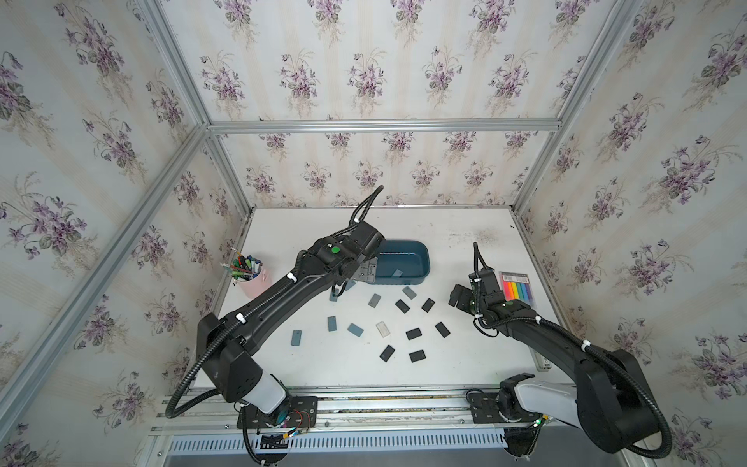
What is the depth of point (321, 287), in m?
0.51
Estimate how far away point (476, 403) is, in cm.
74.9
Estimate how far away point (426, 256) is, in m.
0.99
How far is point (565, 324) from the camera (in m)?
0.93
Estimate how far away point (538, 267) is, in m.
1.09
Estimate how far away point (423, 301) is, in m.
0.94
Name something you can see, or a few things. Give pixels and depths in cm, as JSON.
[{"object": "grey eraser by box", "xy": [409, 293], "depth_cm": 96.4}, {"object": "white eraser", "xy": [381, 327], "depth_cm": 88.5}, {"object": "grey-blue eraser", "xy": [356, 330], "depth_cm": 88.1}, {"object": "grey eraser", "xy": [375, 298], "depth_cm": 95.0}]
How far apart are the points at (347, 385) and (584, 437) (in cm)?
60.9
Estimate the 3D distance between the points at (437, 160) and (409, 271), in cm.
45.3
